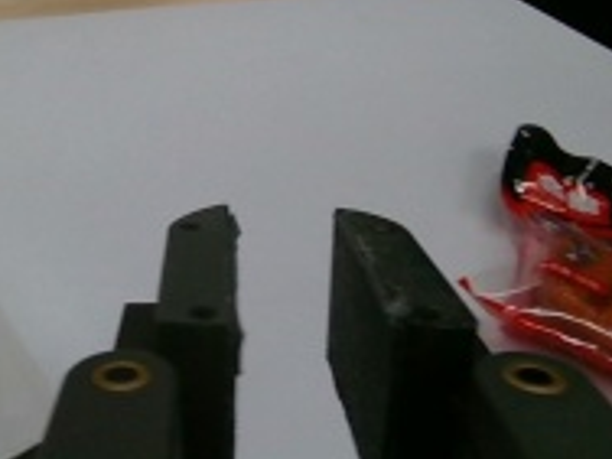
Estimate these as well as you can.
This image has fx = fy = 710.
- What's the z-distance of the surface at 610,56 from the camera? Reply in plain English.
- The z-distance from the camera to the surface at 610,56 is 55.1 centimetres.
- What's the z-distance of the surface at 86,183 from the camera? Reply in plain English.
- The z-distance from the camera to the surface at 86,183 is 29.9 centimetres.
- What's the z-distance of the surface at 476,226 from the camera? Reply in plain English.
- The z-distance from the camera to the surface at 476,226 is 34.5 centimetres.
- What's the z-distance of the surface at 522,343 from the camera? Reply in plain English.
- The z-distance from the camera to the surface at 522,343 is 28.1 centimetres.
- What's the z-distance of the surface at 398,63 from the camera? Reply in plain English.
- The z-distance from the camera to the surface at 398,63 is 46.5 centimetres.
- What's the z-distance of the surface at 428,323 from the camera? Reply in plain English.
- The z-distance from the camera to the surface at 428,323 is 7.7 centimetres.
